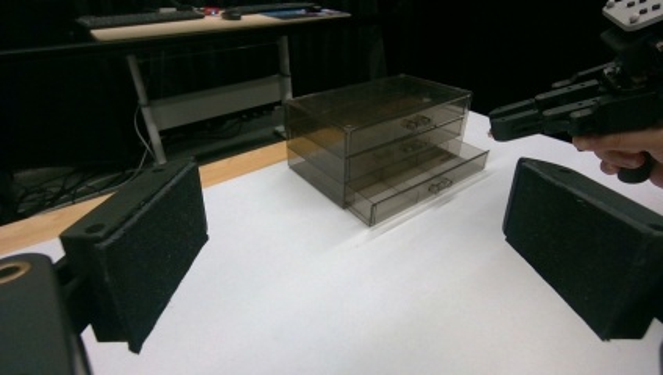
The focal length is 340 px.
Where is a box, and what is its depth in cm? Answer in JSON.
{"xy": [382, 141], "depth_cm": 41.2}
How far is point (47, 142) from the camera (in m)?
1.61
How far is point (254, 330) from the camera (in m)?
0.28
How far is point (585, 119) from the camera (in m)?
0.28
